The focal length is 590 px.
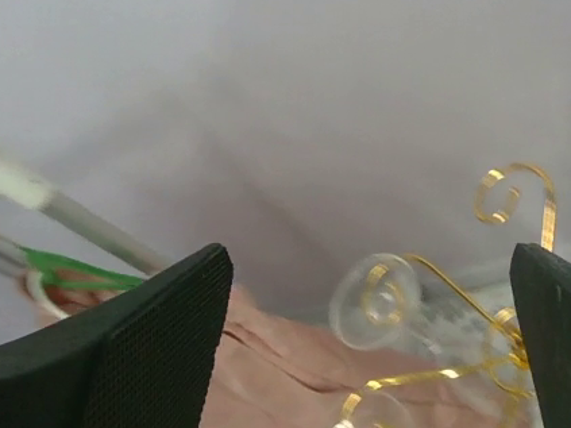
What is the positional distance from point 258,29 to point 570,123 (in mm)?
318

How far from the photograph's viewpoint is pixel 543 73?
0.505m

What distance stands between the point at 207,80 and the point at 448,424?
0.412 m

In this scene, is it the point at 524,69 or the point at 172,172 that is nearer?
the point at 524,69

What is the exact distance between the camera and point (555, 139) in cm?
56.4

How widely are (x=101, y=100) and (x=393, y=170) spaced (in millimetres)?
322

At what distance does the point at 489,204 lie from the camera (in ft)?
2.192

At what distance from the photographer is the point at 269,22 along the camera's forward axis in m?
0.526

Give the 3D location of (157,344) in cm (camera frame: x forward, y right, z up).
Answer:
(10.6, -2.1, -2.2)

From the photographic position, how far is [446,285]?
31.41 inches

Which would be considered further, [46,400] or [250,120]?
[250,120]

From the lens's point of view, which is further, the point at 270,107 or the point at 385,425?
the point at 270,107

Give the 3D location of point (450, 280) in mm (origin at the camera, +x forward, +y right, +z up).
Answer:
(777, 225, -90)

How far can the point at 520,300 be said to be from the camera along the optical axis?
5.35 inches

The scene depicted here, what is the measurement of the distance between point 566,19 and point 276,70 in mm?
270

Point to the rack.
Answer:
(498,312)

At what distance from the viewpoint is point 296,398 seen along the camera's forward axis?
1.619 ft

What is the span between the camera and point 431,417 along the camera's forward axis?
0.535 m
